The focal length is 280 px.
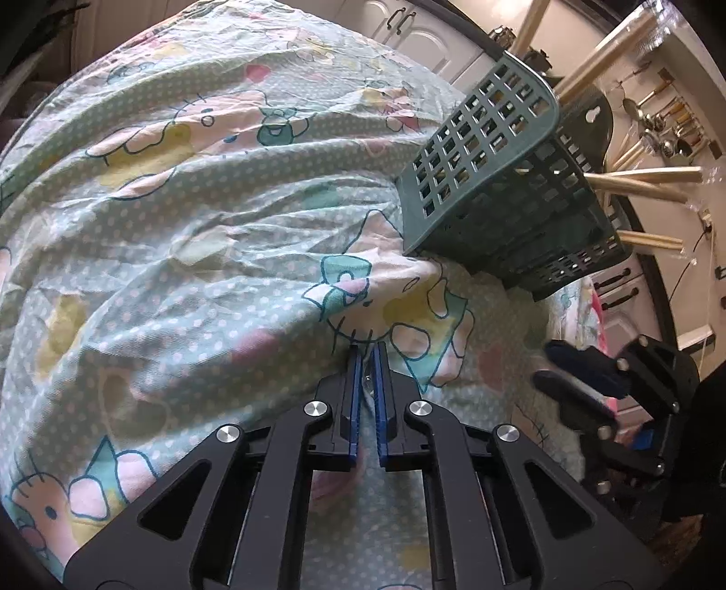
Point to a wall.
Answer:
(694, 208)

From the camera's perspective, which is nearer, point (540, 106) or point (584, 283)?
point (540, 106)

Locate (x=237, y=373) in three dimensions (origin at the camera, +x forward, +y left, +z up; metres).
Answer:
(0.086, 0.043, -0.029)

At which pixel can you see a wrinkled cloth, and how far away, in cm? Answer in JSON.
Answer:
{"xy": [181, 227], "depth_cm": 10.0}

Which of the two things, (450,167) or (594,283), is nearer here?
(450,167)

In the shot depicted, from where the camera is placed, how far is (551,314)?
0.792 feet

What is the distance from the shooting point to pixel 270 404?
91 millimetres

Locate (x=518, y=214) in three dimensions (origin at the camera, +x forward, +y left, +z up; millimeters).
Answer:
(135, -87, 42)

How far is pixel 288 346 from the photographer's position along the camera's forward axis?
0.099m

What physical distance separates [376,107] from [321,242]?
168 millimetres

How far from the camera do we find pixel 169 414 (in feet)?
0.227

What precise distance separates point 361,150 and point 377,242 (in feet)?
0.231

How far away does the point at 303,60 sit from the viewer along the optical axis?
0.663ft

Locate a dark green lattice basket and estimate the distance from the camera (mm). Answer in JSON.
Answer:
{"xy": [481, 181], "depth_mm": 116}

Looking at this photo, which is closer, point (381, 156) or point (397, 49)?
point (381, 156)

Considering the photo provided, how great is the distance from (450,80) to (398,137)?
777 mm

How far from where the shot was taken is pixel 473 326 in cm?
16.4

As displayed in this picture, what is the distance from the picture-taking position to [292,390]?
0.097 metres

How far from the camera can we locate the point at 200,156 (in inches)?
4.42

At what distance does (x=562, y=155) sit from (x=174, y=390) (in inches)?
7.13
